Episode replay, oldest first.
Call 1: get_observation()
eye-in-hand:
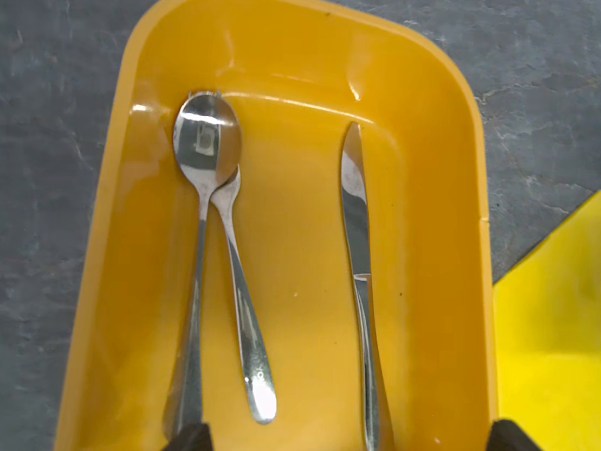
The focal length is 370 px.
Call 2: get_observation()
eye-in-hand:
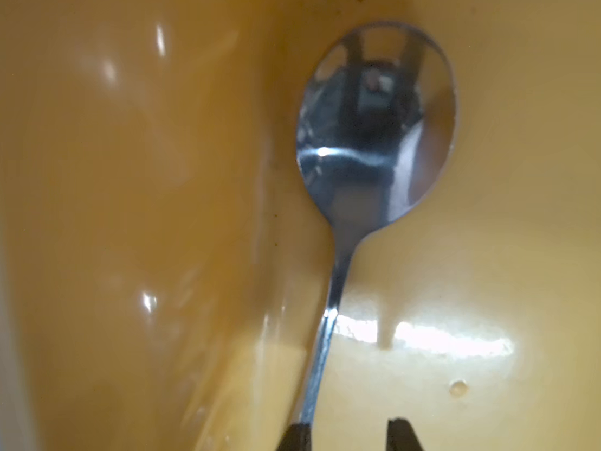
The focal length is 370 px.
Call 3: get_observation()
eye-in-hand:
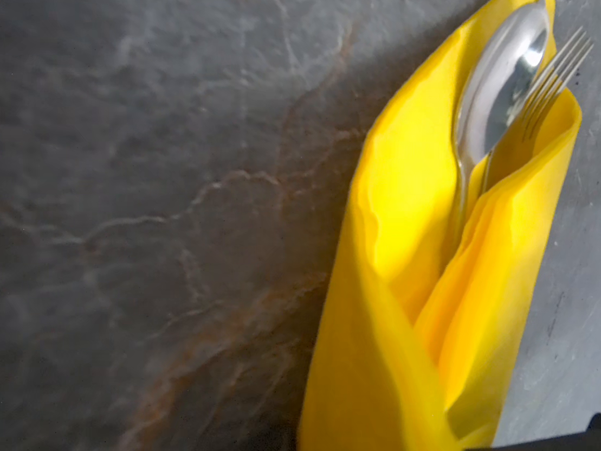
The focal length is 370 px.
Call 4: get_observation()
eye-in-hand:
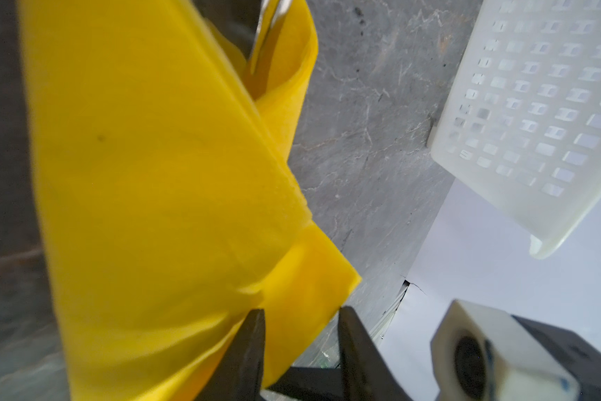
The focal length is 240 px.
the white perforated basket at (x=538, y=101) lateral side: right
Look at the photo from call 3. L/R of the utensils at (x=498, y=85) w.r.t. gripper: right
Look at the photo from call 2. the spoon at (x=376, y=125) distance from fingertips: 7.6 cm
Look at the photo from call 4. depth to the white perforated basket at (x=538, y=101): 15.2 cm
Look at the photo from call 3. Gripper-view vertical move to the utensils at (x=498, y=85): up
